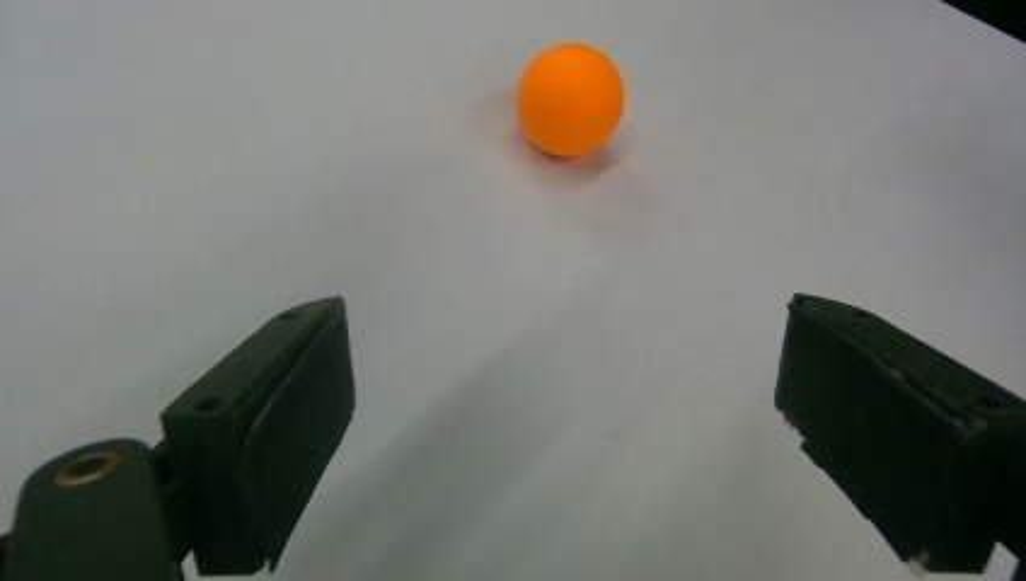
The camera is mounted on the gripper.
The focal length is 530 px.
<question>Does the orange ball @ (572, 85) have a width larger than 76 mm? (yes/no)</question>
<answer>no</answer>
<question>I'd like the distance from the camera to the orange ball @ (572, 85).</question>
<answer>Maybe 7.1 in.</answer>
